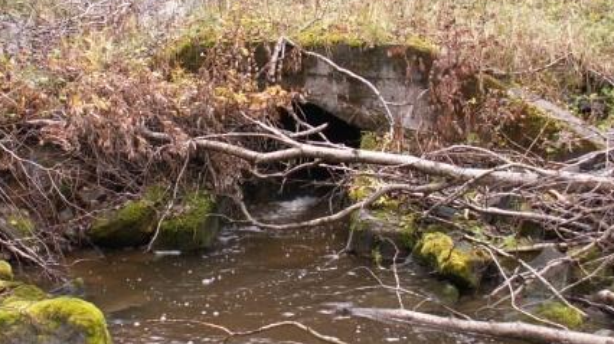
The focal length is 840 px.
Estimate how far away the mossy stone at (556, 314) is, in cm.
596.1
